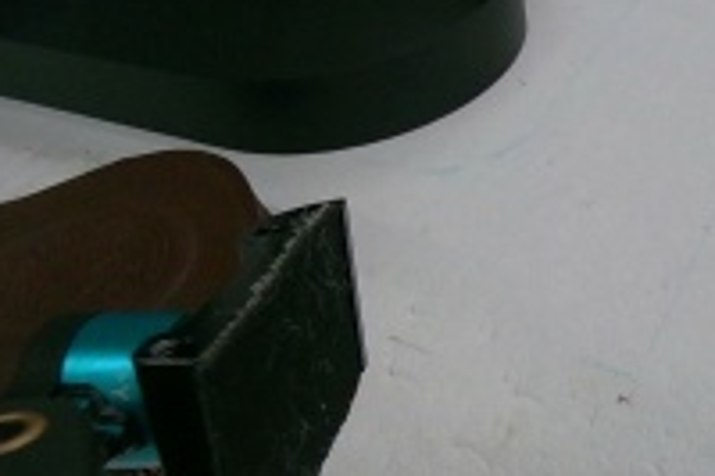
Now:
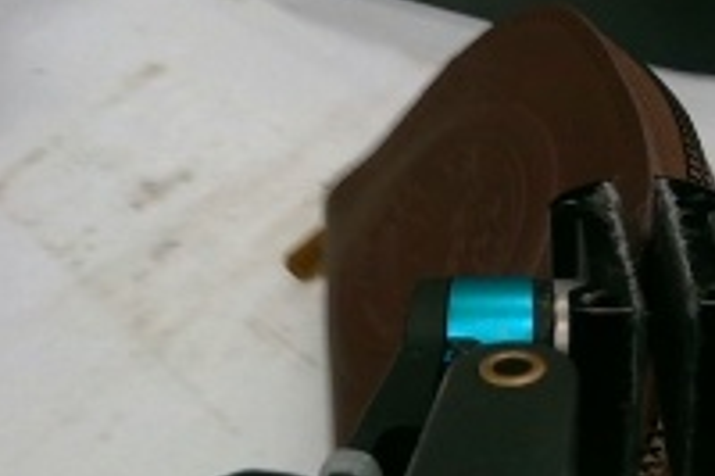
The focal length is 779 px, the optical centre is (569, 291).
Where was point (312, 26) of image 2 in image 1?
out of view
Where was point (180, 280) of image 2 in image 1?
out of view
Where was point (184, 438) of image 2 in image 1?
out of view
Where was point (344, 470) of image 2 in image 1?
on the gripper
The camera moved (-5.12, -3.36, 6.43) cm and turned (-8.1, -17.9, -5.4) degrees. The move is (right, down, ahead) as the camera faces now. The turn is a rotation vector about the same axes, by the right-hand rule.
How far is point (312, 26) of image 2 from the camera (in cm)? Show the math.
In image 1: out of view, so can't triangulate
Estimated depth ≈ 28.2 cm
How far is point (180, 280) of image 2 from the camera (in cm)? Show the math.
In image 1: out of view, so can't triangulate
Estimated depth ≈ 21.4 cm
